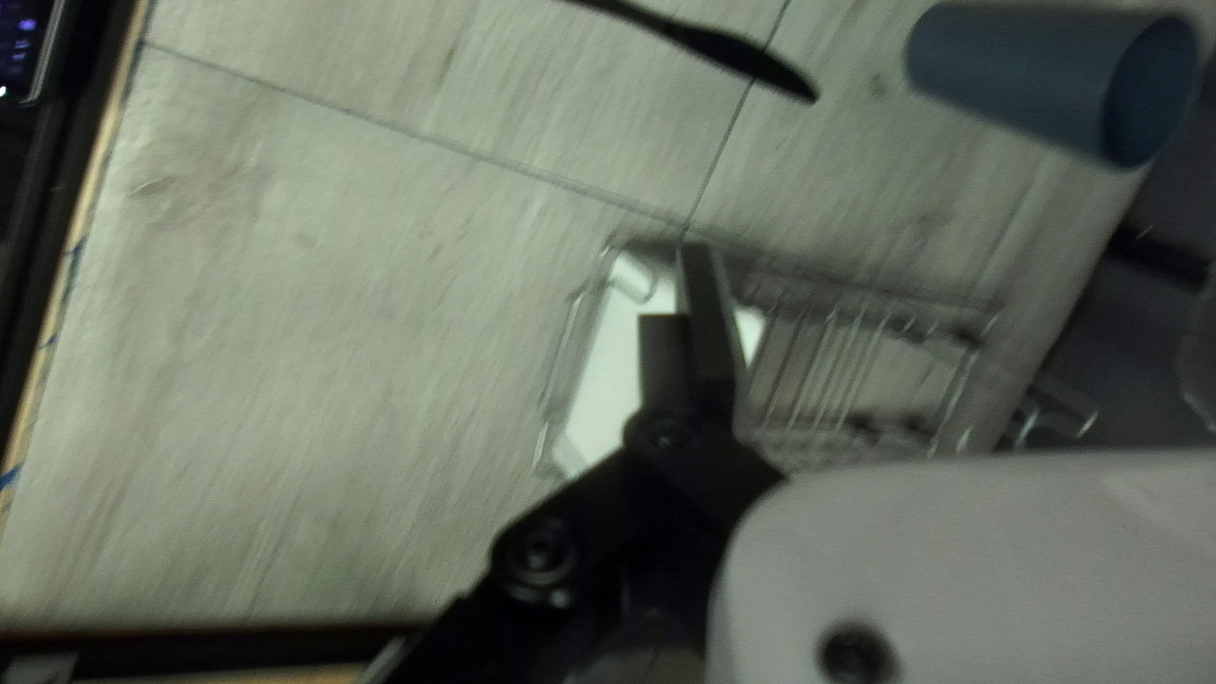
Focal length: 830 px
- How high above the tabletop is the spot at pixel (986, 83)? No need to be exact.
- Approx. 0.07 m
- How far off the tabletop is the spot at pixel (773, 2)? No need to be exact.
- Approx. 0.00 m
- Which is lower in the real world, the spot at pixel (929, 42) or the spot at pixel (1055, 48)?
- The spot at pixel (929, 42)
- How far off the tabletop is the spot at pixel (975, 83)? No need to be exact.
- Approx. 0.06 m
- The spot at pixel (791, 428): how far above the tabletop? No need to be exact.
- Approx. 0.00 m
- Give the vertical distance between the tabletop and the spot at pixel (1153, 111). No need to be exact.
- Approx. 0.13 m
